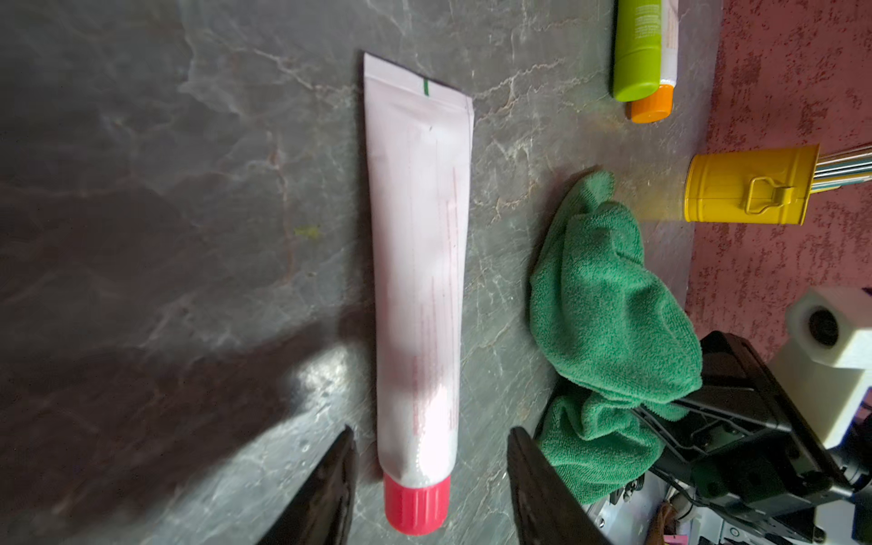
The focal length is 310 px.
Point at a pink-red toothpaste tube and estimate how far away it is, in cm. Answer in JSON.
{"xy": [419, 114], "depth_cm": 11.2}
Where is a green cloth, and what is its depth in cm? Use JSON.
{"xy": [610, 324], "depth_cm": 17.4}
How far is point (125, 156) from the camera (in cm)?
7.1
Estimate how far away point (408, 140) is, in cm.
10.9
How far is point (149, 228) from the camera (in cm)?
7.6
